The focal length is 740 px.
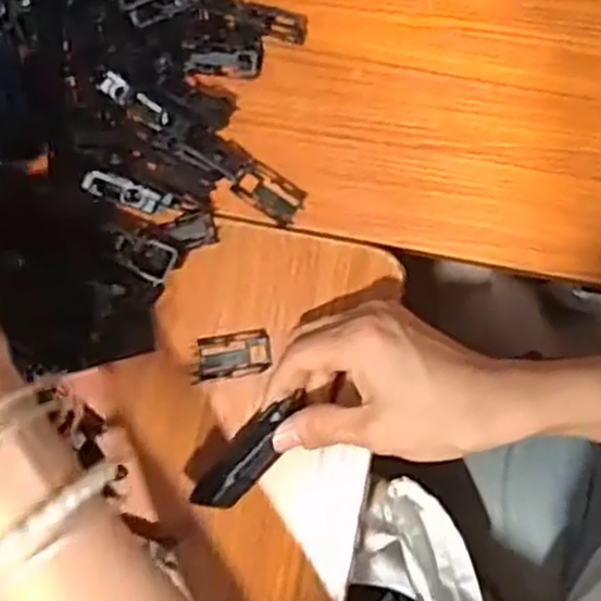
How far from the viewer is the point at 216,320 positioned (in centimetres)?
42.5

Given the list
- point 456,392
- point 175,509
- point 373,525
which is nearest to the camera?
point 456,392

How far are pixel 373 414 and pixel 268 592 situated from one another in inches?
4.76

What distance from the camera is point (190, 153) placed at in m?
0.407

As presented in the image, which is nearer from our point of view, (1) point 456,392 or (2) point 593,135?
(1) point 456,392

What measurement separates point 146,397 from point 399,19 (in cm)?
25.3

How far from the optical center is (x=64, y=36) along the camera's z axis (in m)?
0.410

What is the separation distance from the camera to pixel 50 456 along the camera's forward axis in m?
0.316

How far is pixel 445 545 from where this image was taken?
466 millimetres

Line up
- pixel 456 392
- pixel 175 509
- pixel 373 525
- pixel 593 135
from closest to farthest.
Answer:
1. pixel 456 392
2. pixel 593 135
3. pixel 175 509
4. pixel 373 525

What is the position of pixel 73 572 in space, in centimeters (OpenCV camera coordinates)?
(-7.9, 9.4, 31.0)

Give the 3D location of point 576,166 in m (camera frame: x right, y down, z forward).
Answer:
(0.153, -0.073, 0.389)

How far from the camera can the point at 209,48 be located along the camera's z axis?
41.6 cm

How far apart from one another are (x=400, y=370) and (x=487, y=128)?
15.0cm

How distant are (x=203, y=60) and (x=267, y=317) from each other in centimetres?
15.1

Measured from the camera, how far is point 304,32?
0.419 meters

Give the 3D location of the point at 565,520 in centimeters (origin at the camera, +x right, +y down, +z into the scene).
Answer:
(17.4, 14.0, 49.9)

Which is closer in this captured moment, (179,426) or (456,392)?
(456,392)

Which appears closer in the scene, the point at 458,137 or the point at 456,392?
the point at 456,392

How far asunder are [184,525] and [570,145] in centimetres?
28.6

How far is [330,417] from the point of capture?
1.201 feet

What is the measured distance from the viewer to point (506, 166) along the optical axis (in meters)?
0.394

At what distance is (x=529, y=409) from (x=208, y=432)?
0.571ft
